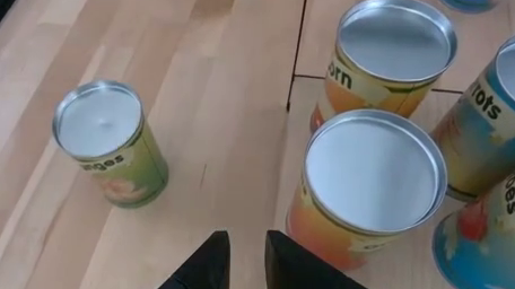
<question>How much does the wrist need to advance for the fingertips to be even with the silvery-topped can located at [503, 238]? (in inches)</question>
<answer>The approach depth from the fingertips to the silvery-topped can located at [503, 238] is about 2.7 in.</answer>
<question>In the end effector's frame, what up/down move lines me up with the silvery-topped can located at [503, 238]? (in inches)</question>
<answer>The TCP, moving up or down in the gripper's own frame to center on the silvery-topped can located at [503, 238], needs to go 1.4 in down.</answer>
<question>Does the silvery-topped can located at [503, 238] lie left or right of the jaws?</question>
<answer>Horizontally, the silvery-topped can located at [503, 238] is offset from the gripper to the right.</answer>
